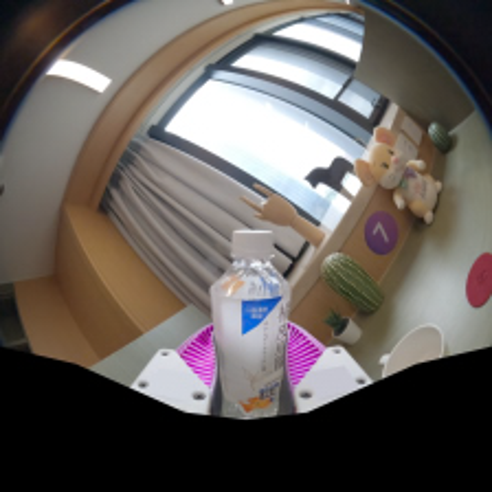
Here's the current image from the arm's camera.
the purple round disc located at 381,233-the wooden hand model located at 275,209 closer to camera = purple round disc
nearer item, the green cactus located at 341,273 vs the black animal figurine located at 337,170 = green cactus
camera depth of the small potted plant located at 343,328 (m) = 0.38
